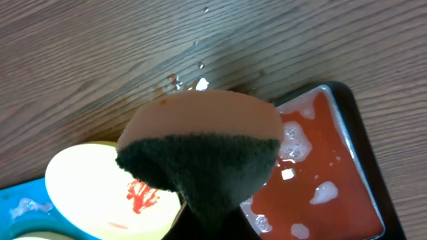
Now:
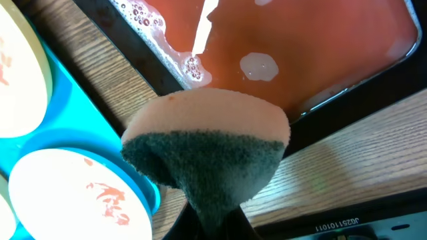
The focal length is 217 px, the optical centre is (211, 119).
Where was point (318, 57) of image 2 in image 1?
[332, 228]
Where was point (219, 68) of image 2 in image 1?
[276, 224]
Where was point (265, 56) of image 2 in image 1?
[303, 223]
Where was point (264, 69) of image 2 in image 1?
[301, 229]
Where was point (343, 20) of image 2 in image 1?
[347, 215]
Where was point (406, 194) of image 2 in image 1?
out of view
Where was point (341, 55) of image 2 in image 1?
[344, 229]
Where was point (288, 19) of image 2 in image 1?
[319, 209]
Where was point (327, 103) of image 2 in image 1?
out of view
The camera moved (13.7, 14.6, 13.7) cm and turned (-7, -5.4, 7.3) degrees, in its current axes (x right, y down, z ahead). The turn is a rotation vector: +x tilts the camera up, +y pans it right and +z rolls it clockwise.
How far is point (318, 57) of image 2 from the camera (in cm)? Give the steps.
Match in image 1: (332, 228)
Lens distortion: small
With the camera's turn undone = (332, 228) rotated by (7, 5.4, -7.3) degrees = (365, 185)
Parallax in y = 185 - 57 = 128 px
Pixels from centre = 185 - 119 = 66 px
Depth = (focal length * move down - pixels from centre * move ahead) / parallax = (217 * 14.6 - 66 * 13.7) / 128 = (3168.2 - 904.2) / 128 = 2264 / 128 = 17.7 cm
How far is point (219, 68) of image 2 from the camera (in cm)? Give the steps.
Match in image 1: (276, 224)
Lens distortion: small
With the camera's turn undone = (276, 224) rotated by (7, 5.4, -7.3) degrees = (306, 186)
Parallax in y = 186 - 68 = 118 px
Pixels from centre = 186 - 119 = 67 px
Depth = (focal length * move down - pixels from centre * move ahead) / parallax = (217 * 14.6 - 67 * 13.7) / 118 = (3168.2 - 917.9) / 118 = 2250.3 / 118 = 19.1 cm
